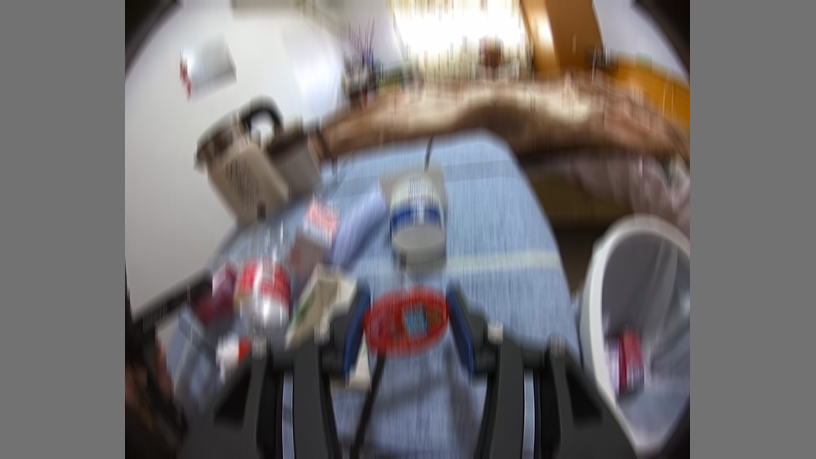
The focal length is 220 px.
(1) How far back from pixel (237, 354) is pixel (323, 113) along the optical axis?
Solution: 1604 mm
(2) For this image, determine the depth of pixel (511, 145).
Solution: 440 mm
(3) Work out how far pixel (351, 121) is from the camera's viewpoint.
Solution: 825 mm
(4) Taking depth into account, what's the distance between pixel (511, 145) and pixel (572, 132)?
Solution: 172 mm
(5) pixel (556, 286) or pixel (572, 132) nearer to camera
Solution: Pixel (556, 286)
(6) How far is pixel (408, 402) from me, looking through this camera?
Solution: 111 mm
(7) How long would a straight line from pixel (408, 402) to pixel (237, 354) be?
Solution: 153 mm
